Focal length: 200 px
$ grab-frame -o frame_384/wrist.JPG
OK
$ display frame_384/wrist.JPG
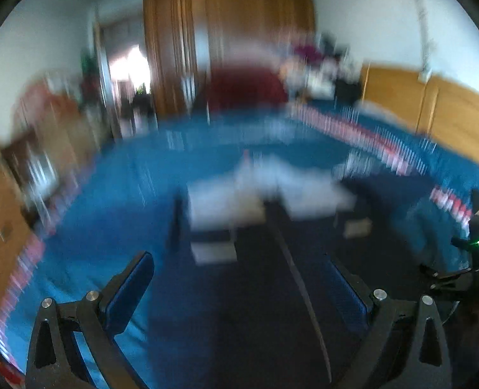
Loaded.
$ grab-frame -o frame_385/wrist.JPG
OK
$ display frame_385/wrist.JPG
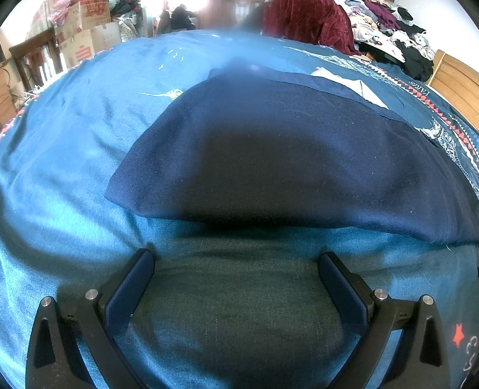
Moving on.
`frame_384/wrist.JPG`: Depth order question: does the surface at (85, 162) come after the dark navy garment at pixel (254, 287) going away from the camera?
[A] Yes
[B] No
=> A
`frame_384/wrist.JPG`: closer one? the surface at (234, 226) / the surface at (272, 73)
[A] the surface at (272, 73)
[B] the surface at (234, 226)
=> B
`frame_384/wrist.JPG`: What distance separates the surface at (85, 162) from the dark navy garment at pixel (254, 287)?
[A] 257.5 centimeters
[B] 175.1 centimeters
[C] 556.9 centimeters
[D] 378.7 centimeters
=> B
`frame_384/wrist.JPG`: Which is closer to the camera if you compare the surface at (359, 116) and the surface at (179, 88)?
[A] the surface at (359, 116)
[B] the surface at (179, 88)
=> A
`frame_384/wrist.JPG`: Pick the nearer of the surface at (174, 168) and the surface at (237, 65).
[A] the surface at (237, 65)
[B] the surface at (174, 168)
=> B
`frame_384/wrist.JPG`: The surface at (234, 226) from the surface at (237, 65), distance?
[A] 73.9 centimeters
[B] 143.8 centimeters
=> B
